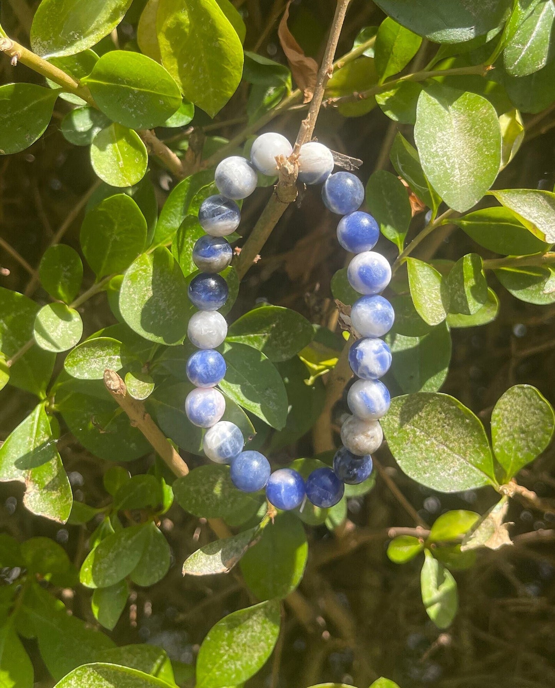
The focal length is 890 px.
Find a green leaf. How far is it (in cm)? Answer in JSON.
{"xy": [457, 144], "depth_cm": 18.1}
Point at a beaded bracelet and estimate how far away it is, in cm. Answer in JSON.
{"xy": [361, 320], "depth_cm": 18.8}
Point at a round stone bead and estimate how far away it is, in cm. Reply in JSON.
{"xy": [343, 192], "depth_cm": 19.0}
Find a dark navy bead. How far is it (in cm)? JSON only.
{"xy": [324, 488], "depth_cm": 19.8}
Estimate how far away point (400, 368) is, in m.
0.204
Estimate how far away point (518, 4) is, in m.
0.188
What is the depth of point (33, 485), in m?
0.194
